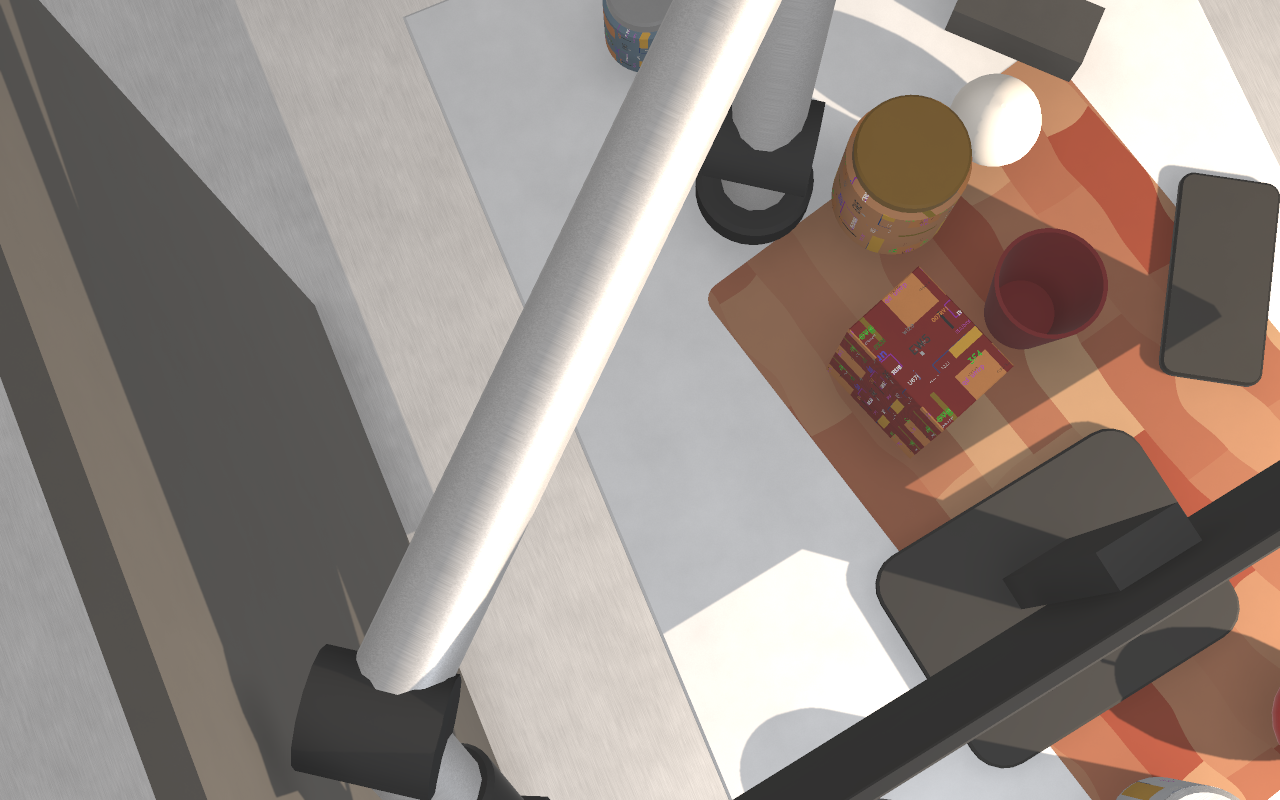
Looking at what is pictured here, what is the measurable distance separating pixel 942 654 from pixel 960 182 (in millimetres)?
331

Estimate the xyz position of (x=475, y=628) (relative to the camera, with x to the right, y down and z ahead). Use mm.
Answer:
(-83, 115, 902)

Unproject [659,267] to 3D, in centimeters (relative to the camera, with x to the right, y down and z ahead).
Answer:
(1.4, -9.8, 131.6)

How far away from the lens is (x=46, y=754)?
1.97 meters

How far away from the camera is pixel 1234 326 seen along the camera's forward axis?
1.30m

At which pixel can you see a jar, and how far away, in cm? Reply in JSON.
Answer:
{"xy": [901, 174], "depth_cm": 119.7}

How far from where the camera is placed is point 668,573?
128.1 cm

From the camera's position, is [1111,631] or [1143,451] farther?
[1143,451]

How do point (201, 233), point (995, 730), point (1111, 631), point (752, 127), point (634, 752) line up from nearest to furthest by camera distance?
1. point (1111, 631)
2. point (752, 127)
3. point (995, 730)
4. point (201, 233)
5. point (634, 752)

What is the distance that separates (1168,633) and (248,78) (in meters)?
1.29

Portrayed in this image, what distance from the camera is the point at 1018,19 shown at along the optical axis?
130.1 centimetres

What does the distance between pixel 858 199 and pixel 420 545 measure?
47.1cm

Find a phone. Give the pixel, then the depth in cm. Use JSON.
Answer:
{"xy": [1219, 280], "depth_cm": 130.3}

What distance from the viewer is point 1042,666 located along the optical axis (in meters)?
0.89

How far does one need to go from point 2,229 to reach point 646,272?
305 millimetres

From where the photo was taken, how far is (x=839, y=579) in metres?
1.28

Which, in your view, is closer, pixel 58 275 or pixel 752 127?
pixel 58 275

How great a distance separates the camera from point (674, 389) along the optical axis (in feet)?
4.27

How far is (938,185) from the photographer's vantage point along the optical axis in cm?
119.6
